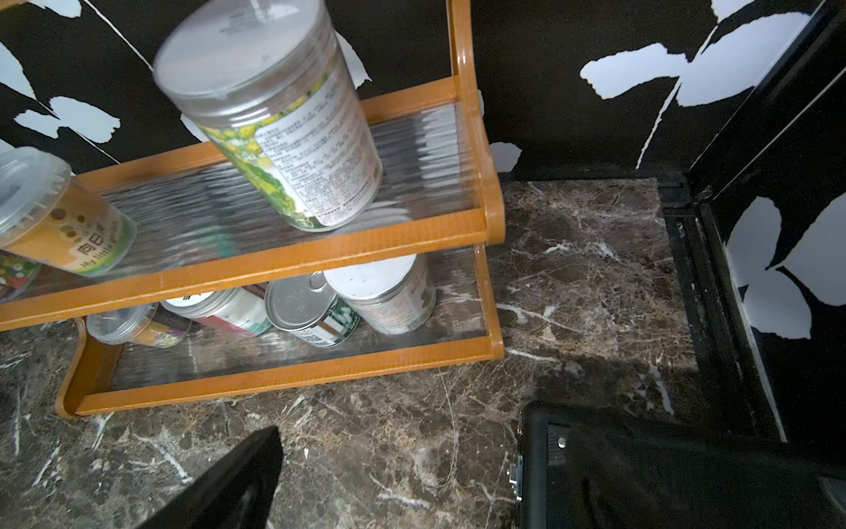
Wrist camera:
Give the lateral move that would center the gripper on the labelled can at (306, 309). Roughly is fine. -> About 0.11 m left.
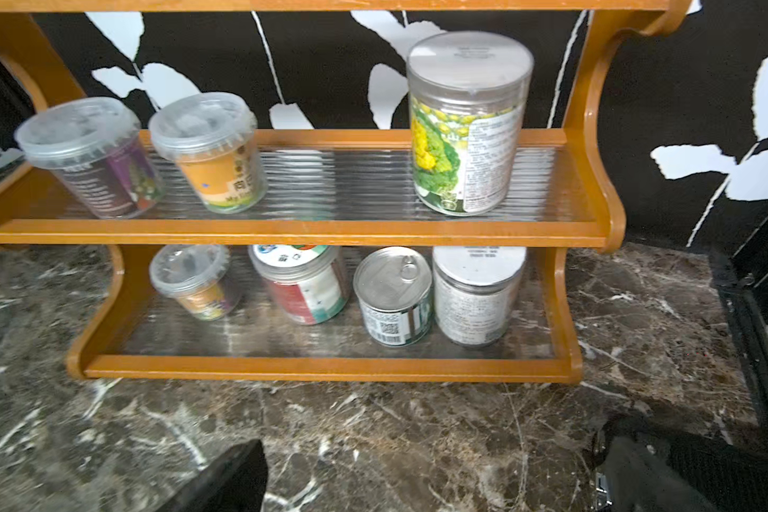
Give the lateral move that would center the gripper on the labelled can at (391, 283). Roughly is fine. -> About 0.04 m left.
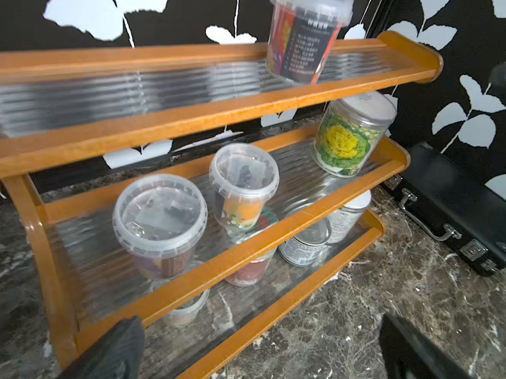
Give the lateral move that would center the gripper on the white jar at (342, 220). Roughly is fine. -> About 0.13 m right.
